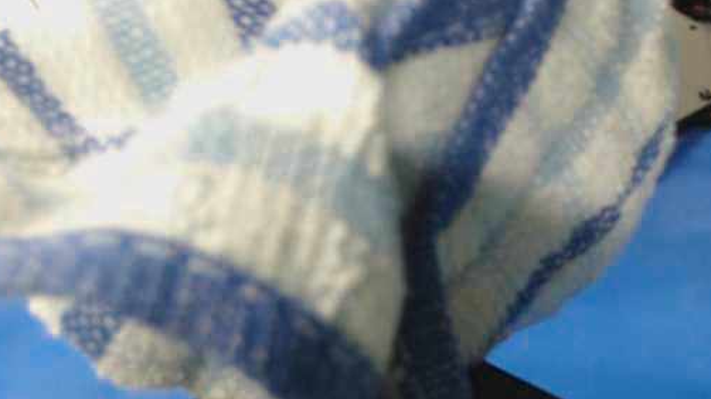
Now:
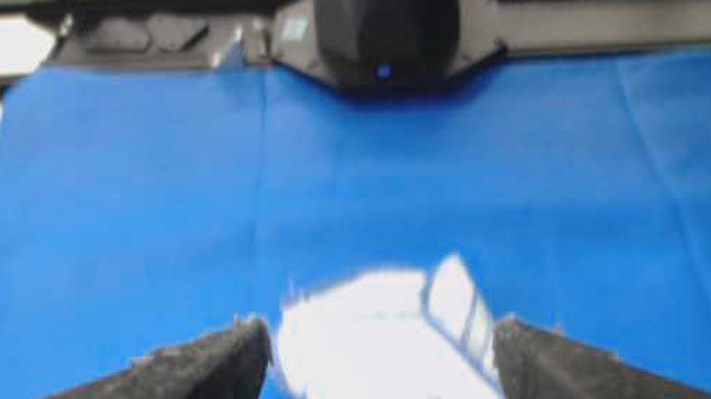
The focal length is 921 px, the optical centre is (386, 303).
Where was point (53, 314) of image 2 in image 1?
out of view
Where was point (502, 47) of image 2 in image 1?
[709, 103]
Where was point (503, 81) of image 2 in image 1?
[703, 153]
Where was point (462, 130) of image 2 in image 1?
[648, 226]
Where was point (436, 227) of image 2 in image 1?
[610, 387]
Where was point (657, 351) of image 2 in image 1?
out of view
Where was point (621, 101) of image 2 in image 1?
out of view
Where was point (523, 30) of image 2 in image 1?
out of view
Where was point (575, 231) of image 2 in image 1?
out of view
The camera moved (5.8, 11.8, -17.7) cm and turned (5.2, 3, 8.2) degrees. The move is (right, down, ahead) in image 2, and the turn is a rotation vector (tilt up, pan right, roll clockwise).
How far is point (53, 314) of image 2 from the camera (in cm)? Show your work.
Same point in image 1: out of view, so can't triangulate
Depth ≈ 58.8 cm
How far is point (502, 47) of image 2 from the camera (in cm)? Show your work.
Same point in image 1: (709, 103)
Lens distortion: small
Corrected for the turn = (709, 103) rotated by (-5.2, -3, -8.2) degrees = (626, 152)
Disparity in x = 626 - 502 = 124 px
Pixels from centre = 626 - 386 = 240 px
Depth = (focal length * move right - pixels from centre * move ahead) / disparity = (921 * 5.8 - 240 * (-17.7)) / 124 = (5341.8 - (-4248)) / 124 = 9589.8 / 124 = 77.3 cm
